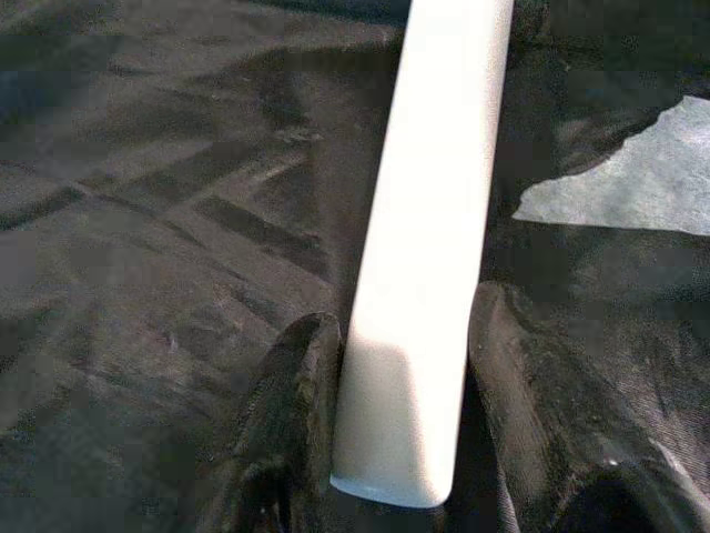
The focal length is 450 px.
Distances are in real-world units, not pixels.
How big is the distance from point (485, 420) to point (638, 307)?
0.050 meters

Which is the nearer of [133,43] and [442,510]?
[442,510]

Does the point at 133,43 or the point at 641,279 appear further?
the point at 133,43

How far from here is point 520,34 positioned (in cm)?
14.8

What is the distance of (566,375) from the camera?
0.065 m

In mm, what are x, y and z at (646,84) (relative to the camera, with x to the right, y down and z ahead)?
(85, -54, 130)

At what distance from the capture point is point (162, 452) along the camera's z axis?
4.88 inches

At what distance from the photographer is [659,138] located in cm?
12.5

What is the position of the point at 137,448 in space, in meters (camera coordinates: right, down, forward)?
(-0.063, 0.051, 0.127)

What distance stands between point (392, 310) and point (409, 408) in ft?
0.067

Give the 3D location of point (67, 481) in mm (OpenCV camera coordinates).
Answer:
(-85, 62, 130)

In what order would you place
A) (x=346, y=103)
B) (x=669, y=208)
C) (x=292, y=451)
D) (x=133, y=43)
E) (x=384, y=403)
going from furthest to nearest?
(x=133, y=43) > (x=346, y=103) > (x=669, y=208) > (x=384, y=403) > (x=292, y=451)

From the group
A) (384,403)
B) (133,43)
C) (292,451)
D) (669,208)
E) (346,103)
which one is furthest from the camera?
(133,43)

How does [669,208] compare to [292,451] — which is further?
[669,208]

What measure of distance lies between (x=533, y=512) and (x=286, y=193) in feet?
0.370

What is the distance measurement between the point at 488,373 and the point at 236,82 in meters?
0.147

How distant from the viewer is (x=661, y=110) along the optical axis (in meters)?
0.127

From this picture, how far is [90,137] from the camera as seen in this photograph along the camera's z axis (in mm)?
185

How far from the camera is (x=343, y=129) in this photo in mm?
151

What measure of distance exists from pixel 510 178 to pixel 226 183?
0.309 feet

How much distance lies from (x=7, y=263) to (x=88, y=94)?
8.0 cm

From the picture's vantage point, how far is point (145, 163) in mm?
172

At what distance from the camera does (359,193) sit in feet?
0.450
